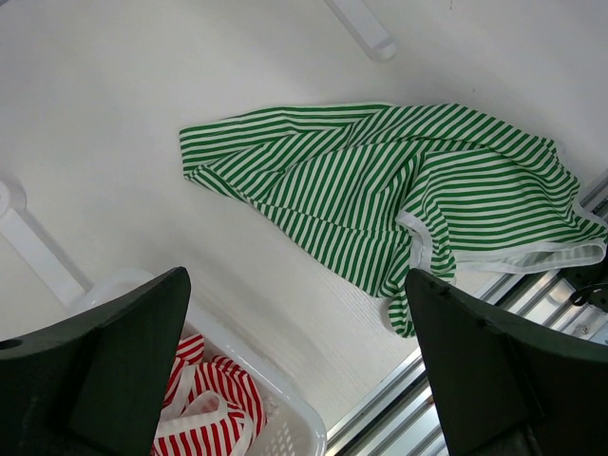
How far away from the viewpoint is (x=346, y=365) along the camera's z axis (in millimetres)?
433

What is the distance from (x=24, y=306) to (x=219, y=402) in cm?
29.1

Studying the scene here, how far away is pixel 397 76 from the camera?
0.479m

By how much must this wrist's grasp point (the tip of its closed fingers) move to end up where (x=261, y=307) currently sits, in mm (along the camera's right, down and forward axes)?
(-50, 71, 293)

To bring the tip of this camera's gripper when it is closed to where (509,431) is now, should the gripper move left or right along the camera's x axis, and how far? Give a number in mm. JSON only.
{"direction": "right", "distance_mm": 45}

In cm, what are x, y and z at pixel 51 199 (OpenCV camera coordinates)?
(-31.8, -3.9, 45.9)

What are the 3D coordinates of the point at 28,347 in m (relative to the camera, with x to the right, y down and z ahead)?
(-0.055, 0.023, 0.072)

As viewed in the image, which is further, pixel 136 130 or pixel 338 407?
pixel 136 130

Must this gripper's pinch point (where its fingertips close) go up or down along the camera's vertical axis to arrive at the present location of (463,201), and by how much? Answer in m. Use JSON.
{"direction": "up", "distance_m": 0.053}

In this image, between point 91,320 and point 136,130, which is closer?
point 91,320

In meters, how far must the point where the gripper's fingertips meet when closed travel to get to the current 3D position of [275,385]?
0.220

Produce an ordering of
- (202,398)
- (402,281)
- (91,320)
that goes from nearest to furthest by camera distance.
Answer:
(91,320) < (202,398) < (402,281)

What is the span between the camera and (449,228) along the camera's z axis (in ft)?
1.408

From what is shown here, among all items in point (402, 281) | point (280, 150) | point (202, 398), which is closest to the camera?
point (202, 398)

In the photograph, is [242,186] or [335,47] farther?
[335,47]

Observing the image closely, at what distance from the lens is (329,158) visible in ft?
1.385

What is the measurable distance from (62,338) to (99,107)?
19.14 inches

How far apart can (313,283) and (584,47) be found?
0.473 metres

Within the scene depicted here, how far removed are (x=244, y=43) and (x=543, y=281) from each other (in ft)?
1.586

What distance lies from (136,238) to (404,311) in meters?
0.330

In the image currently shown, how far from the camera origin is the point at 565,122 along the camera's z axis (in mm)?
471

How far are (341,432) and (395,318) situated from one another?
0.147 metres

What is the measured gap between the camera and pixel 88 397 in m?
0.079

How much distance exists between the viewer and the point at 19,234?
437mm

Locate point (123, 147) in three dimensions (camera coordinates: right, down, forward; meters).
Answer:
(-0.232, -0.106, 0.468)

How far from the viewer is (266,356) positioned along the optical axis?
43.4 centimetres

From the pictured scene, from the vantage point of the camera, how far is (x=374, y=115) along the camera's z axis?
441mm
